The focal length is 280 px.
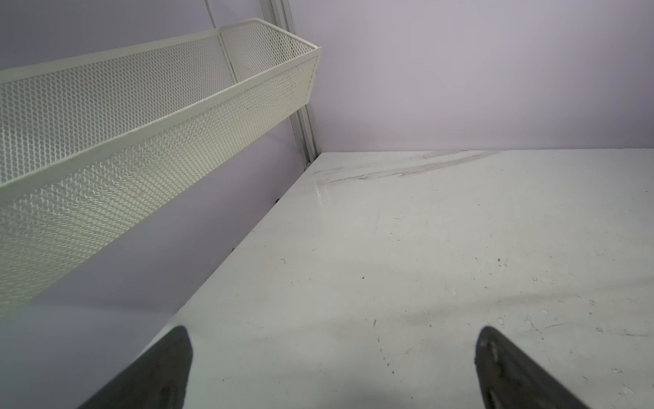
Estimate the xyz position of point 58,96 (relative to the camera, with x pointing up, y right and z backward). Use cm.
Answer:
(7.9, -20.9, -22.2)

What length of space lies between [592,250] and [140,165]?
35.7 cm

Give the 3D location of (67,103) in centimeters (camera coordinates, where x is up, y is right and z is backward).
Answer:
(7.6, -20.7, -22.6)

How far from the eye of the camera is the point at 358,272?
293 mm

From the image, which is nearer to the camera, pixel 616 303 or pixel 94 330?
pixel 616 303

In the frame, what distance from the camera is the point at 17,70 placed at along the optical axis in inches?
7.95

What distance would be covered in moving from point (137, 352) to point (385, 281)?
276 millimetres

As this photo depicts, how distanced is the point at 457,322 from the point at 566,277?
0.332 feet

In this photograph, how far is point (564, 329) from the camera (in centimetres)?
20.4

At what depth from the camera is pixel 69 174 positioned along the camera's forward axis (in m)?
0.128

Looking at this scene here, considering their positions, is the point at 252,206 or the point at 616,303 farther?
the point at 252,206

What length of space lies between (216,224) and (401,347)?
29.3 cm

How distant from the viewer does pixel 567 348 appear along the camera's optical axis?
0.636ft

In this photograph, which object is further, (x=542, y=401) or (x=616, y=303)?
(x=616, y=303)

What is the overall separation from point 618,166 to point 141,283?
1.863 ft

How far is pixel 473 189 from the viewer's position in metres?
0.354

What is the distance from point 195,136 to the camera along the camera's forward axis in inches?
7.46

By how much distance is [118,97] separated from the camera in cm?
25.6

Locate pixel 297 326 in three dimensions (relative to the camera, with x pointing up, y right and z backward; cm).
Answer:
(-10.0, -2.6, -26.1)

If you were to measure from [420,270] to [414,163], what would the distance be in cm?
21.0

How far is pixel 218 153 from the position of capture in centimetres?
22.6

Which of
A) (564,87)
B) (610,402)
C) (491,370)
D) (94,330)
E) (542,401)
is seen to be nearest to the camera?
(542,401)

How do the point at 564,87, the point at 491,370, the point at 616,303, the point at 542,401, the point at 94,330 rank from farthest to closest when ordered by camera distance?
the point at 564,87 > the point at 94,330 > the point at 616,303 > the point at 491,370 > the point at 542,401
